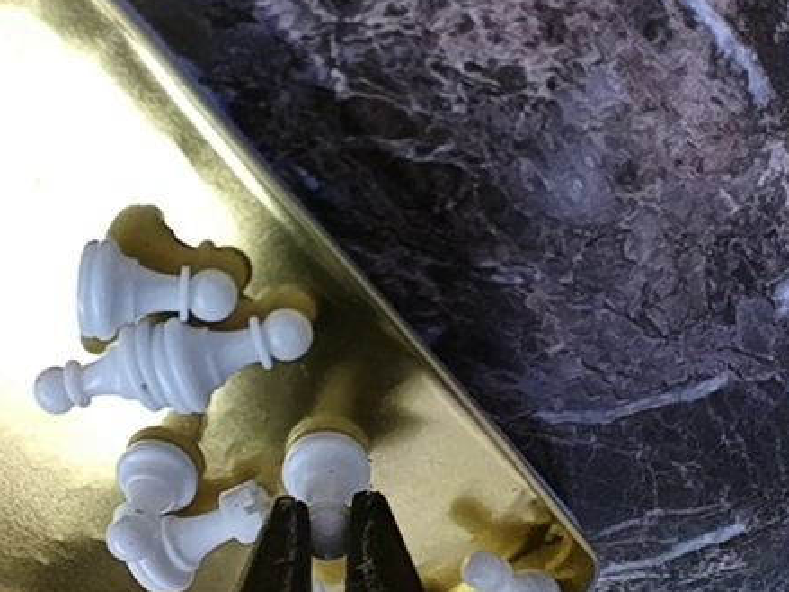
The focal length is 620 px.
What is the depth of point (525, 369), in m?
0.10
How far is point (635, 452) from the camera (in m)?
0.11
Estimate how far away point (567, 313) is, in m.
0.10
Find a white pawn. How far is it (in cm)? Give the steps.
Position in the image: (171, 364)
Edges: (170, 320), (177, 410)
Size in the image = sqrt((177 - 170)**2 + (410 - 320)**2) = 90 px
True size ~ 1.4 cm
Depth = focal length * true size / size in the image = 620 * 1.4 / 90 = 9.6 cm
